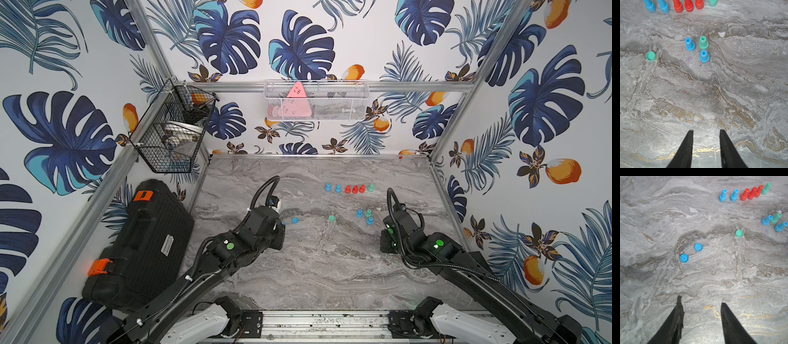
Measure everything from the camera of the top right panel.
alignment offset from the gripper's centerline to the blue stamp near (690, 44) (cm; use signs: + is left and down): [4.7, -6.0]
left-right and up-down from the tool axis to the green stamp near (703, 43) (cm; positive means left and down): [1.2, -6.3]
forward distance from the fingertips along the gripper's pointing direction to the blue stamp near (690, 44) (cm): 20.1
